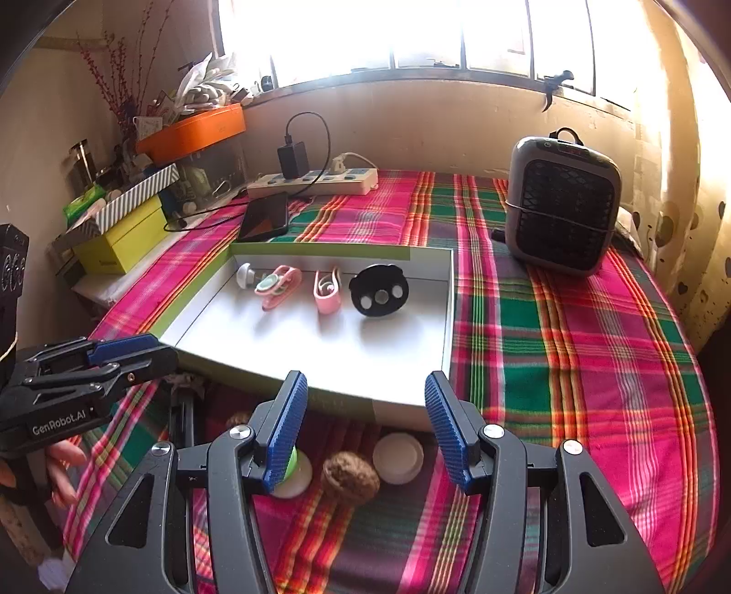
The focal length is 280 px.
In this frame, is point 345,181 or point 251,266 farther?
point 345,181

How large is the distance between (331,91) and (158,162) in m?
0.421

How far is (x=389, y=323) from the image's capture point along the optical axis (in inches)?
8.74

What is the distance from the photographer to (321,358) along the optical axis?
0.671 ft

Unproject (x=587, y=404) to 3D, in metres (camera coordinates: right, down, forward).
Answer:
(0.159, 0.069, 0.143)

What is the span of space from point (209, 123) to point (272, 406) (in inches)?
23.66

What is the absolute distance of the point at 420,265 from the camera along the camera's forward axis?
0.806ft

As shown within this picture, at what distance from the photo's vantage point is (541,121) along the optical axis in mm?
370

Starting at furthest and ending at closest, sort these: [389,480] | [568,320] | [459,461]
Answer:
[568,320], [389,480], [459,461]

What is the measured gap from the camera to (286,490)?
0.432 feet

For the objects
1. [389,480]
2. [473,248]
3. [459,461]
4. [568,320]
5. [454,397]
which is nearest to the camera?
[459,461]

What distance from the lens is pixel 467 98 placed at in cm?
40.0

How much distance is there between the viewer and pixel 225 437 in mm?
71

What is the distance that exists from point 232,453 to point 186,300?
22.6 cm

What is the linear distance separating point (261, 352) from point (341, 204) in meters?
0.281

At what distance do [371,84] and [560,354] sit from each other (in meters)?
0.567

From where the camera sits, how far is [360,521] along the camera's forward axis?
120 mm

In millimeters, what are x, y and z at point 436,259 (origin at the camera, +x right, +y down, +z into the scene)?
(64, -41, 238)

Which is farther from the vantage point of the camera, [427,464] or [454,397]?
[427,464]

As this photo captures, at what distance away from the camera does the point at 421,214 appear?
0.364m

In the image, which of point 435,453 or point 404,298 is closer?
point 435,453

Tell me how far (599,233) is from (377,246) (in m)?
0.219

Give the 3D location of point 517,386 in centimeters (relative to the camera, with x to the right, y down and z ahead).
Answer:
(10.5, 5.4, 16.6)
